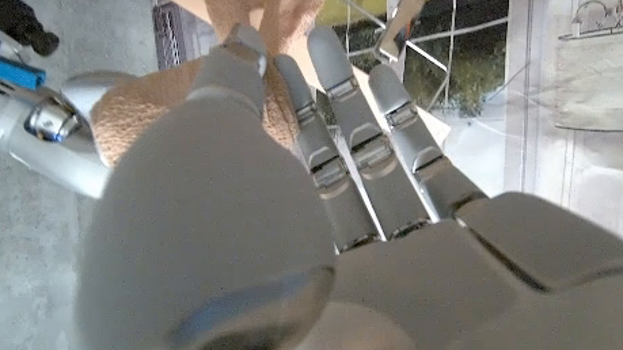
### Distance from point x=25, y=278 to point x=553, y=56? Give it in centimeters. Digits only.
117.4

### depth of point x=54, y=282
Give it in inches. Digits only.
33.3

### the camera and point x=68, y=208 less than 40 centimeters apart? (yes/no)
no

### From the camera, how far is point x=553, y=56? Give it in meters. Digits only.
0.371

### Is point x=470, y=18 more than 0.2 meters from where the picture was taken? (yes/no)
yes

